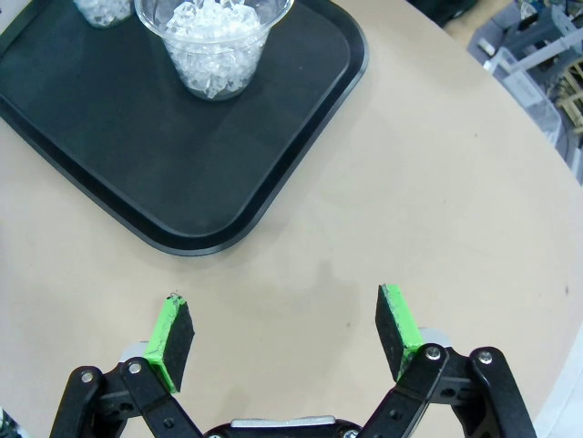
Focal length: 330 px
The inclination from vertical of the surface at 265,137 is 90 degrees.
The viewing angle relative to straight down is 11 degrees.
